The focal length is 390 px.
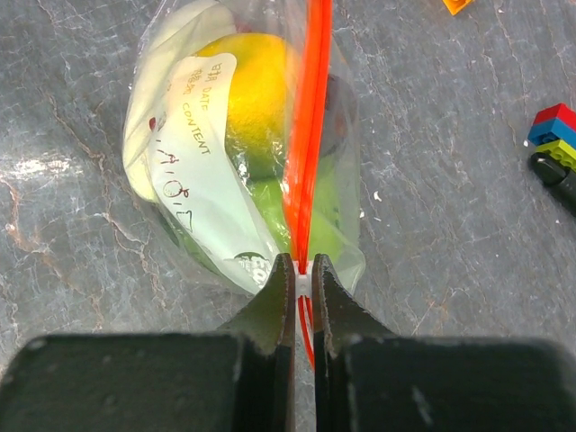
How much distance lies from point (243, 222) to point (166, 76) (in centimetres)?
9.0

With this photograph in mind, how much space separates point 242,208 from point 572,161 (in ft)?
1.396

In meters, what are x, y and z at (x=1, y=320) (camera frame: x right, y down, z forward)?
(-0.211, 0.078, 0.298)

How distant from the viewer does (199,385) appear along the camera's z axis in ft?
0.105

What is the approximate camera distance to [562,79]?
1.481 ft

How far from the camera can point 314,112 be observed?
0.147 metres

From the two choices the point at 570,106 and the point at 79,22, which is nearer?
the point at 79,22

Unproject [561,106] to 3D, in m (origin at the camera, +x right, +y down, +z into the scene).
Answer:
(0.300, -0.120, 0.406)

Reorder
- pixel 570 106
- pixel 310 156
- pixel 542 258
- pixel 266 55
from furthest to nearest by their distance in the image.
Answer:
1. pixel 570 106
2. pixel 542 258
3. pixel 266 55
4. pixel 310 156

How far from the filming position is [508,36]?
17.20 inches

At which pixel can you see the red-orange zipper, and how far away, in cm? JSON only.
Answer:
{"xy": [310, 126], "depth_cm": 14.6}

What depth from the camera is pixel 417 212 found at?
0.388 meters

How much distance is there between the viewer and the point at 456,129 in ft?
1.339

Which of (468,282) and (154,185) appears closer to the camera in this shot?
(154,185)

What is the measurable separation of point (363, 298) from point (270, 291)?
28.0 centimetres

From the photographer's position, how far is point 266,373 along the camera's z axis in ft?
0.156

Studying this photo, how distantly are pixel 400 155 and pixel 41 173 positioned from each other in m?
0.317

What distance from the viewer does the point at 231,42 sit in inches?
7.12
